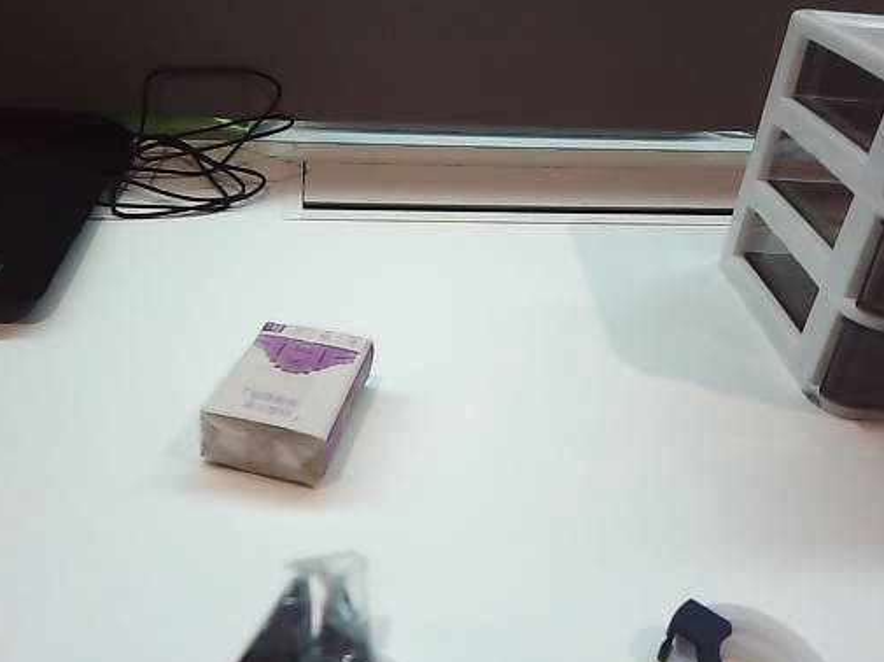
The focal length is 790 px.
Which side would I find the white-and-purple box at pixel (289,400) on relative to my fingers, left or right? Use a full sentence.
Relative to the end effector, the white-and-purple box falls on the left.

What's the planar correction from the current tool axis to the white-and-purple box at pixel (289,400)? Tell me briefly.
Shift 3.8 cm to the left and 12.1 cm down.

